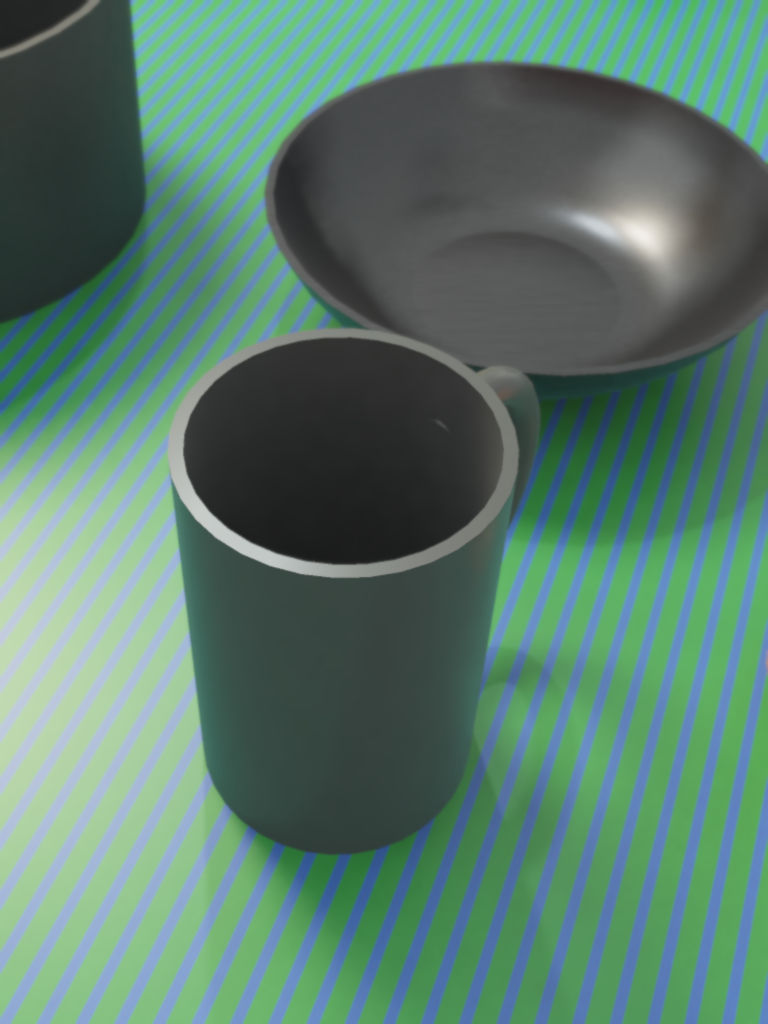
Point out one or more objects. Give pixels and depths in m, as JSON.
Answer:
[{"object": "mug", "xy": [344, 649], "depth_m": 0.253}]

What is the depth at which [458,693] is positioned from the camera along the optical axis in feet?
0.940

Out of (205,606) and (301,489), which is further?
(301,489)

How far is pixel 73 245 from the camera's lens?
1.460 ft

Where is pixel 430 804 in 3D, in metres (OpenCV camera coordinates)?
(0.011, 0.072, 0.317)

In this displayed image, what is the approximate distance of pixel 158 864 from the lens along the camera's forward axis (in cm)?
31.3

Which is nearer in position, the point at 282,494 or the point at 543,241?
the point at 282,494

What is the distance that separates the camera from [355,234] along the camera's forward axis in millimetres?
465

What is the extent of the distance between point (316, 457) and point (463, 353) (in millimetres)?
142

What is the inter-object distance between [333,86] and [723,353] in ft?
0.719

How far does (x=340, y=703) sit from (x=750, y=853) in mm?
123

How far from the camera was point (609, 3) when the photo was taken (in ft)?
2.029

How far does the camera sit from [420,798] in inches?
12.19

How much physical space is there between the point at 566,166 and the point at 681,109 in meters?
0.047

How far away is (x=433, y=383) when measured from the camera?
0.283 meters

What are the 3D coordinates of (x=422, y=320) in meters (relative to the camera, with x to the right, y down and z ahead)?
(0.013, -0.067, 0.448)

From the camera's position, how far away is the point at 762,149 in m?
0.538

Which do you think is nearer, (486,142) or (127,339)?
(127,339)
